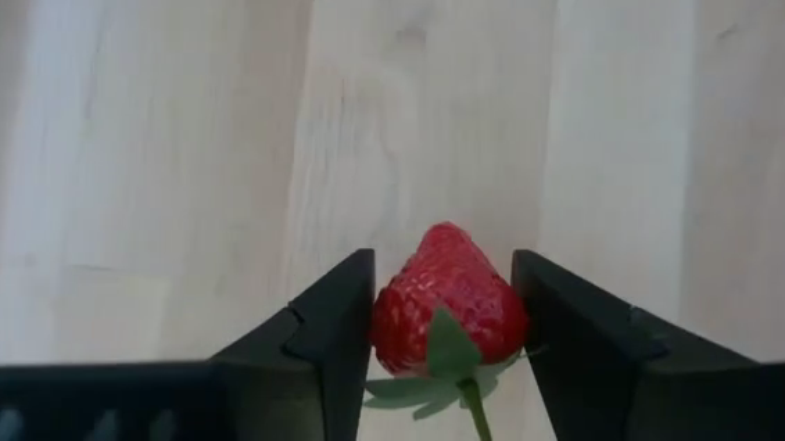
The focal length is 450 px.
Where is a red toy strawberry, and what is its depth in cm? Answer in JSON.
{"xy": [450, 321], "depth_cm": 8.4}
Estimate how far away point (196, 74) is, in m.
0.19
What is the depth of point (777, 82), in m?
0.15
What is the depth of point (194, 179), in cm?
18.3
